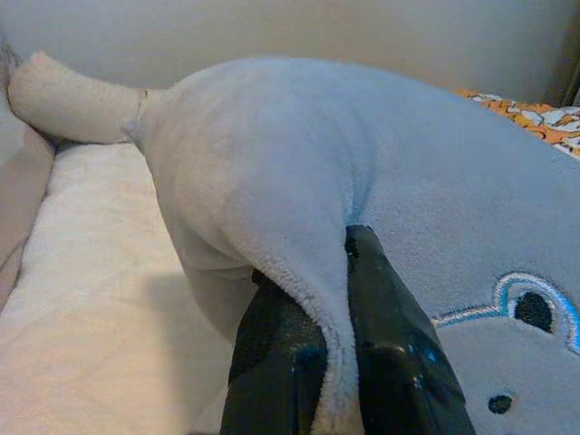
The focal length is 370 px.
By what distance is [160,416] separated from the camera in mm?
319

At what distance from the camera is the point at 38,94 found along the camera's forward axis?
0.84 m

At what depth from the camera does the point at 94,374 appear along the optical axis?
1.169ft

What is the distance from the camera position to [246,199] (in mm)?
70

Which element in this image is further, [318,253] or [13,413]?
[13,413]

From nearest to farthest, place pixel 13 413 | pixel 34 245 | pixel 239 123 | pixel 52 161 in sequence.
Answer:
pixel 239 123 < pixel 13 413 < pixel 34 245 < pixel 52 161

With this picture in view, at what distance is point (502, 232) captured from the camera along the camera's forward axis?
11.0 centimetres

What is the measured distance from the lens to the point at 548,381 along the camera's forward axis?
0.09 meters

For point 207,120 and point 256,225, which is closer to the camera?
point 256,225

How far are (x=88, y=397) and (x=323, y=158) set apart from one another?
0.36 metres

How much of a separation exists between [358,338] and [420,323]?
11 mm

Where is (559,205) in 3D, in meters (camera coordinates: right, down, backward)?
(0.082, -0.004, -0.114)

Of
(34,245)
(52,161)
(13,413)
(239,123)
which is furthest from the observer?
(52,161)

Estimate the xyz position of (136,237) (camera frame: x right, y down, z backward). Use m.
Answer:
(-0.248, 0.031, -0.576)

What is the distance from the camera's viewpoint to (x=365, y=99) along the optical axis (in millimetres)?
136

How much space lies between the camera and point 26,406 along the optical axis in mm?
328

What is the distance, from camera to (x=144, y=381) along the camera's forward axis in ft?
1.15

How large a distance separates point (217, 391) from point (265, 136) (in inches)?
12.53

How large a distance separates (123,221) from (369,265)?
626 millimetres

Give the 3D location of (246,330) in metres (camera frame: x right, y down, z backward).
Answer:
(-0.008, 0.019, -0.061)

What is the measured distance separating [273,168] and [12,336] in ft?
1.52

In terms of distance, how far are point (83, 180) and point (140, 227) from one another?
272 mm

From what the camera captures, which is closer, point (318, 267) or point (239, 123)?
point (318, 267)
